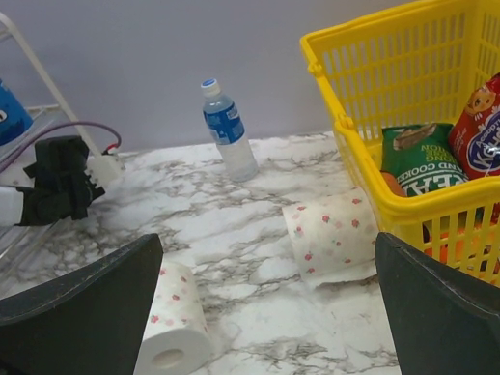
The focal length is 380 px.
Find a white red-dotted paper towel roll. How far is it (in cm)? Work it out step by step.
Pixel: (332, 229)
Opposite edges: (293, 250), (377, 229)
Size in the image = sqrt((377 - 293)^2 + (250 - 229)^2) = 87 px
True size ≈ 11.2 cm
Depth = focal length * true size / size in the image = 380 * 11.2 / 87 = 48.9 cm
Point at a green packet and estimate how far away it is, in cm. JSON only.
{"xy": [418, 157], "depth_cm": 58.7}
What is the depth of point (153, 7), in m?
0.732
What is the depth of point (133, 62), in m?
0.819
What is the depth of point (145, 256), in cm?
13.2
